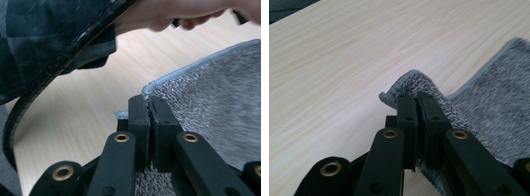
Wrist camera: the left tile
nearer the camera, the spot at (73, 127) or the spot at (158, 129) ... The spot at (158, 129)
3D dist the spot at (73, 127) to the spot at (81, 43) ... 138 millimeters
the spot at (166, 132)–the spot at (62, 120) distance ... 200 millimeters
which nearer the spot at (46, 90) or the spot at (81, 43) ... The spot at (81, 43)
the spot at (62, 120) depth estimate ... 244 millimeters
the spot at (166, 132) camera distance ... 78 millimeters
